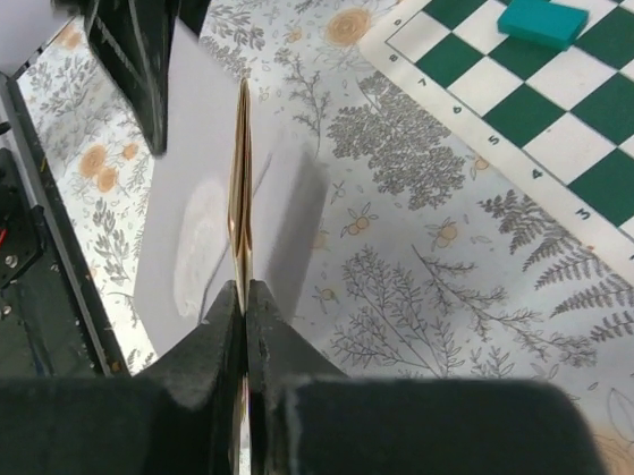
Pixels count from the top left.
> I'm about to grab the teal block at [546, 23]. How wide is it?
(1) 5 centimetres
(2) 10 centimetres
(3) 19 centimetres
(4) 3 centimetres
4
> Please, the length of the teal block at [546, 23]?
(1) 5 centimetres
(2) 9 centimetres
1
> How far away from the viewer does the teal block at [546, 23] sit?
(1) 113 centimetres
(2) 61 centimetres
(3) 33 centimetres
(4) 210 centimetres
3
